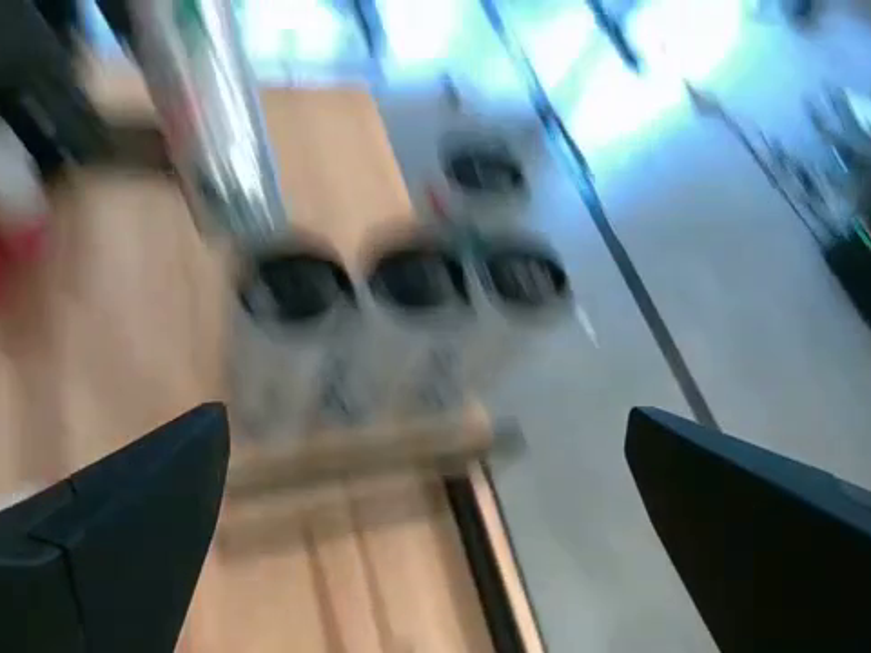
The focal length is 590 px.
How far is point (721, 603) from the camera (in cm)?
8.3
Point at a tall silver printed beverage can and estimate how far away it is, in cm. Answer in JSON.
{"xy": [187, 44], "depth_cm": 29.0}
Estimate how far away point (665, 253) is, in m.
2.194
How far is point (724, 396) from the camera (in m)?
1.904
